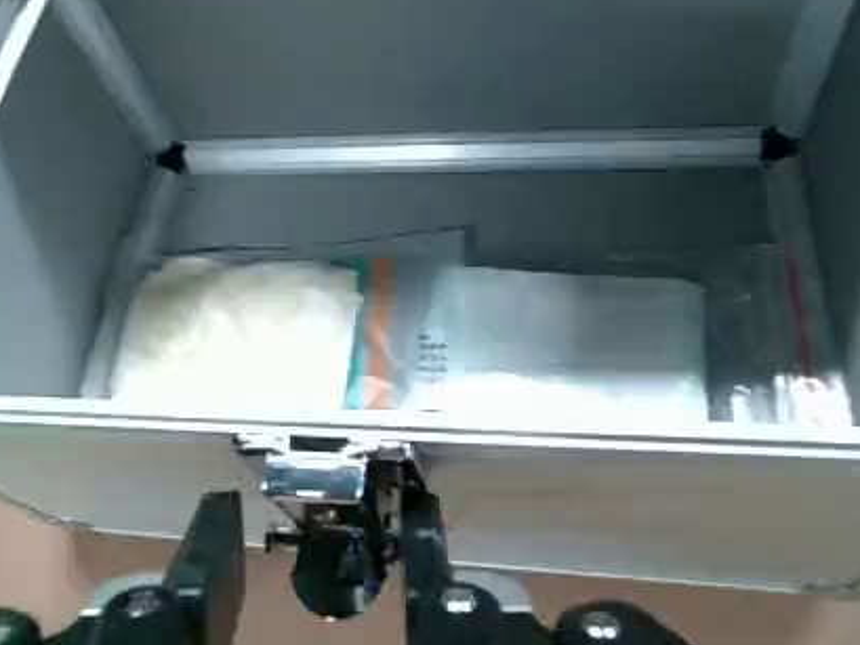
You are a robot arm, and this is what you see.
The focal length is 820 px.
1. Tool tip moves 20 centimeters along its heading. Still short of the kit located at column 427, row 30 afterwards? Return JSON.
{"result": false}
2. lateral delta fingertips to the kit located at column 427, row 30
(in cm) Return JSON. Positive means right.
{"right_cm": 2.8}
